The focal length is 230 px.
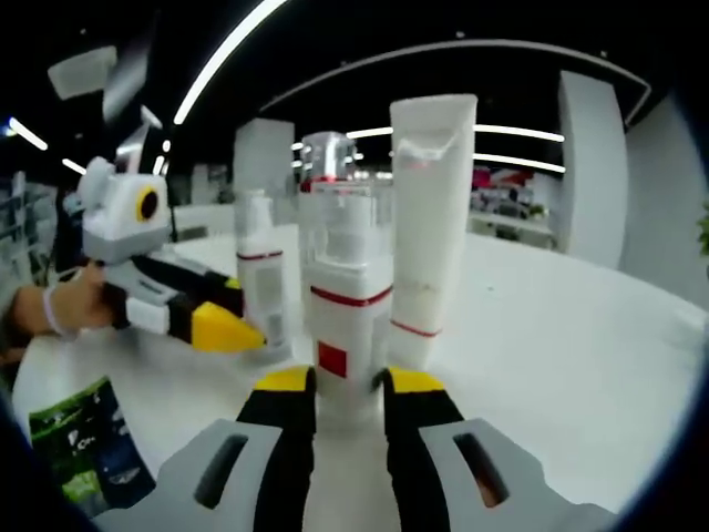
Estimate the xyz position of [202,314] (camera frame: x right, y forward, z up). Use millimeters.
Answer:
(-90, 119, -29)

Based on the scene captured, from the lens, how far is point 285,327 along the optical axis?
15.7 centimetres

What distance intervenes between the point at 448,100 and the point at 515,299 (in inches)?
10.56

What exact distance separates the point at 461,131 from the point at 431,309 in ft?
0.361

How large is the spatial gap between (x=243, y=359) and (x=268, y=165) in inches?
181.96

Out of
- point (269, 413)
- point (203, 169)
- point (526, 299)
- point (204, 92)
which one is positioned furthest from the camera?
point (203, 169)

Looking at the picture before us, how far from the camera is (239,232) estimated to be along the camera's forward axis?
0.423ft

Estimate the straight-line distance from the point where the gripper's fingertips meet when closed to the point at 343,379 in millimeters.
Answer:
38

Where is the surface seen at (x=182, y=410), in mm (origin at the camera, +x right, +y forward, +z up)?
(-105, 96, -89)

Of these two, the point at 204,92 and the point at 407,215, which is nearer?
the point at 407,215

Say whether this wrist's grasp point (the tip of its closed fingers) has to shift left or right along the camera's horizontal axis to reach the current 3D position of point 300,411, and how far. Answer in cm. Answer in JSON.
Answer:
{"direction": "left", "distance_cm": 2.9}

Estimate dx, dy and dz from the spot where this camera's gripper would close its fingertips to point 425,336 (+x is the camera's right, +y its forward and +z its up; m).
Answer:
(0.038, 0.019, 0.009)

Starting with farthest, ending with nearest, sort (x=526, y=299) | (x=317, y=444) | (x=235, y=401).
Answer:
(x=526, y=299) → (x=235, y=401) → (x=317, y=444)

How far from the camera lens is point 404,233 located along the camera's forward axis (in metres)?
0.143

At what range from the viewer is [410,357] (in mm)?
155

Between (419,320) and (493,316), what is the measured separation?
0.459 feet

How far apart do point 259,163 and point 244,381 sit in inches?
182.49

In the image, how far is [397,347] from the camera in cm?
15.9

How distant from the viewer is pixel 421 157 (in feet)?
0.407

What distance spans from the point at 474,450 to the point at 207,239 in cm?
71.3

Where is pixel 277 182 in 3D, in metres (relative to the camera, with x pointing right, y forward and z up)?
(-1.439, 4.208, 1.637)

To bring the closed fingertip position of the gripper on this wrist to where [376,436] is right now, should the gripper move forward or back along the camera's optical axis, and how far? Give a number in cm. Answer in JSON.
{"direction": "back", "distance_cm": 2.5}

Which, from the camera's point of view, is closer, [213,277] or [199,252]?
[213,277]

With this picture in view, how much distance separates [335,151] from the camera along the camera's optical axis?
0.164m

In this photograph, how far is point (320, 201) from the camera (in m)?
0.077

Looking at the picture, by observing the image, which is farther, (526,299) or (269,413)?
(526,299)

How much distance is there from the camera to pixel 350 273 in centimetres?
7.9
